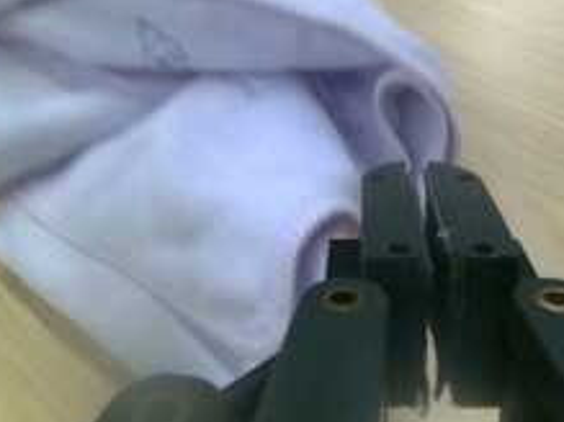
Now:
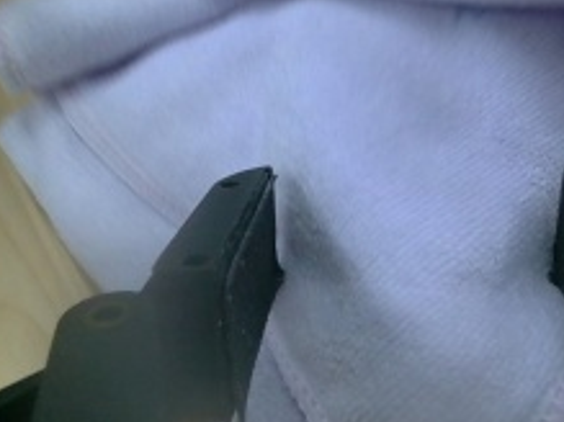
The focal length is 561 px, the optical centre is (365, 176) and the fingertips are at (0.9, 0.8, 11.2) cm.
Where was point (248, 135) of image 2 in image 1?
[142, 189]
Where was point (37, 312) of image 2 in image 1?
[8, 356]
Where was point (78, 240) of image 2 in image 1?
[46, 287]
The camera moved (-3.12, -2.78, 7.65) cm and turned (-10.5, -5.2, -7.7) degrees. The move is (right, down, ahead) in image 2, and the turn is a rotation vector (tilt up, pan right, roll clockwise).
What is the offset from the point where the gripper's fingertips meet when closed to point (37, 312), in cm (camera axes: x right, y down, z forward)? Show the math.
Same point in image 1: (8, 356)
Lens distortion: small
With the camera's turn undone = (8, 356) rotated by (10.5, 5.2, 7.7) degrees = (73, 200)
Disparity in y = 200 − 312 = -112 px
Pixels from centre = 200 − 176 = 24 px
Depth = (focal length × move down − pixels from centre × move ahead) ÷ disparity = (561 × (-2.78) − 24 × 7.65) ÷ (-112) = (-1559.58 − 183.6) ÷ (-112) = -1743.18 ÷ (-112) = 15.6 cm
Right of the camera = (x − centre x) × depth ÷ focal length = (37 − 365) × 15.6 ÷ 561 = -9.1 cm
Down from the camera = (y − centre y) × depth ÷ focal length = (312 − 176) × 15.6 ÷ 561 = 3.8 cm
Offset = (right, down, depth) − fingertips = (-9.1, 3.8, 15.6) − (0.9, 0.8, 11.2) = (-10.0, 3.0, 4.4) cm
If I closed now, would that point be between the fingertips? no
